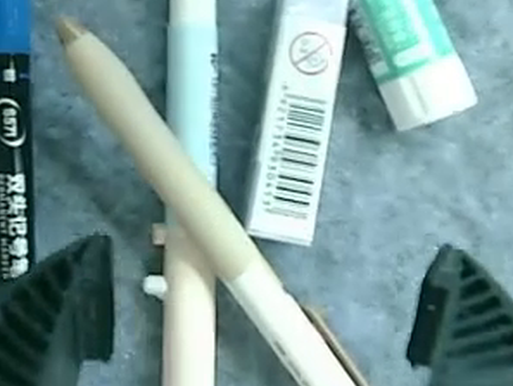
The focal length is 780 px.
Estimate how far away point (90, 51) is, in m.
0.164
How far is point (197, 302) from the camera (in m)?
0.180
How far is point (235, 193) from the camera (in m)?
0.192
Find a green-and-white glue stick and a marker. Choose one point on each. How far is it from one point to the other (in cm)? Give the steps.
Green-and-white glue stick: at (418, 71), depth ≈ 17.9 cm
Marker: at (107, 83), depth ≈ 16.6 cm
Difference in the image plane ≈ 7.1 cm
Depth difference = 17.9 − 16.6 = 1.3 cm
Total distance = √(difference in the image plane² + depth difference²) = √(7.1² + 1.3²) = 7.2 cm
